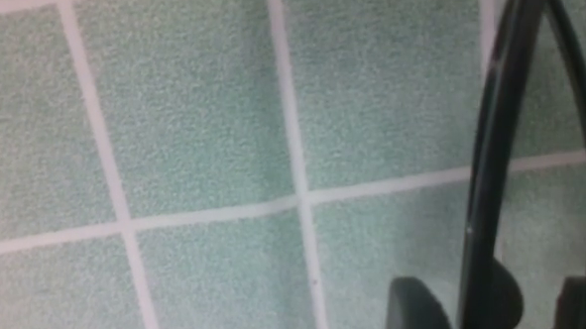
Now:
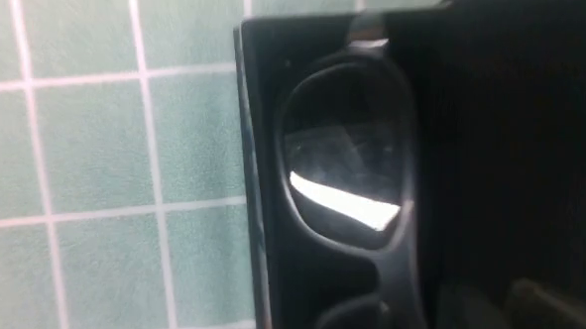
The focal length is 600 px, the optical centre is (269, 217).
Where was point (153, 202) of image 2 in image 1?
out of view
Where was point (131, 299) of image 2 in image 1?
out of view
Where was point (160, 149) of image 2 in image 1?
out of view
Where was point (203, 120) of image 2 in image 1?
out of view
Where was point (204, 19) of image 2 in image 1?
out of view
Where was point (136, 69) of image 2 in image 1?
out of view
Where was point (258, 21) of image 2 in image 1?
out of view
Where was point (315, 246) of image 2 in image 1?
out of view
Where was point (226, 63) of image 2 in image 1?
out of view
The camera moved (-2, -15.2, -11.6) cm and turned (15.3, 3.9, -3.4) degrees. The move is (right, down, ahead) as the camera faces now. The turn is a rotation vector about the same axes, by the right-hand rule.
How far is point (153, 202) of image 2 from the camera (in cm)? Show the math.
Match in image 1: out of view, so can't triangulate
Estimated depth ~ 21.9 cm
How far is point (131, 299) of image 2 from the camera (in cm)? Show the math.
Match in image 1: out of view, so can't triangulate
Estimated depth ~ 22.4 cm
